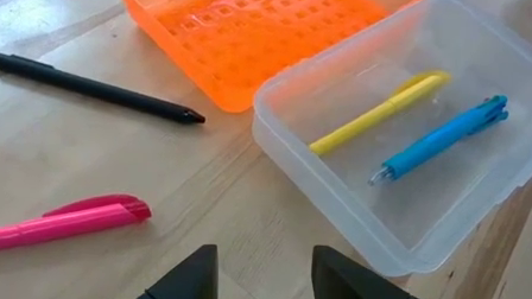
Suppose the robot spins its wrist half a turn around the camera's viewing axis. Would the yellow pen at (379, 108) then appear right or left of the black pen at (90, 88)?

left

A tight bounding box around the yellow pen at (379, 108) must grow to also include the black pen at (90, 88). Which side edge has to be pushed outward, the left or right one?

left

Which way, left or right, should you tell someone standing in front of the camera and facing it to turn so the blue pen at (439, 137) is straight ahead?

left

